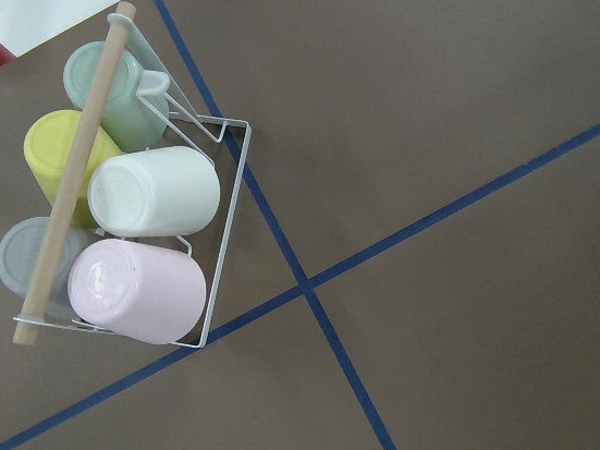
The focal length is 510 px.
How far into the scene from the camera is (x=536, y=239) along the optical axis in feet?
1.523

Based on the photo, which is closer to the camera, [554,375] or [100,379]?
[554,375]

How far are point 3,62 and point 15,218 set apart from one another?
24.2 centimetres

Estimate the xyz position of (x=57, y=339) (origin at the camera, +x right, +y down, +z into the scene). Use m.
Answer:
(-0.242, 0.114, 0.499)

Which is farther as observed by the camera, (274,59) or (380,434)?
(274,59)

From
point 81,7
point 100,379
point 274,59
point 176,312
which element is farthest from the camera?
point 81,7

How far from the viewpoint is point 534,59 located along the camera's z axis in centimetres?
50.5

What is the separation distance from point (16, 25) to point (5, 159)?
29.5 cm

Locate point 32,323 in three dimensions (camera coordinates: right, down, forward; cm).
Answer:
(-16.9, 6.2, 31.5)

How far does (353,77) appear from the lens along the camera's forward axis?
52.6 centimetres

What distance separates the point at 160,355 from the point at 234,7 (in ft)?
1.263

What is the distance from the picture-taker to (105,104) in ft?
1.203

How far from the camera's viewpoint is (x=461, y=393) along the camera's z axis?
44.1cm

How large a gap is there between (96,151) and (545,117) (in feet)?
1.331

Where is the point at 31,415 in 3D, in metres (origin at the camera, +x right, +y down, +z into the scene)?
(-0.261, 0.185, 0.484)

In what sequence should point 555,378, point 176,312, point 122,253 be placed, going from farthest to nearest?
point 555,378
point 176,312
point 122,253

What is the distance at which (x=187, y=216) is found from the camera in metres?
0.388

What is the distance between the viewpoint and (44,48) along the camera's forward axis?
23.19 inches

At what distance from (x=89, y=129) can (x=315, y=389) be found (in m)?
0.289

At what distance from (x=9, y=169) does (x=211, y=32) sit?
0.273 m

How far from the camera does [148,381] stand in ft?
1.567

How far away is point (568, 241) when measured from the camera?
1.509ft

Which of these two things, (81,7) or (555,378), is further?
(81,7)
